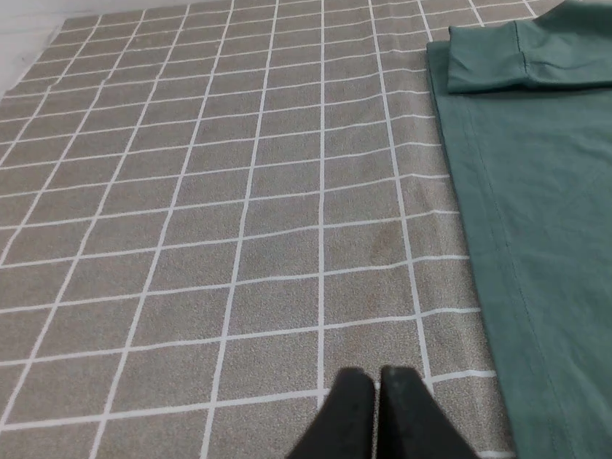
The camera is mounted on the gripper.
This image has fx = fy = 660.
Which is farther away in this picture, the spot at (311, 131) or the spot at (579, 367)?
The spot at (311, 131)
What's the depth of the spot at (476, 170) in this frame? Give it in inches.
Roughly 15.7 inches
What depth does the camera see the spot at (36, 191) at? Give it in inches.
Roughly 18.3 inches
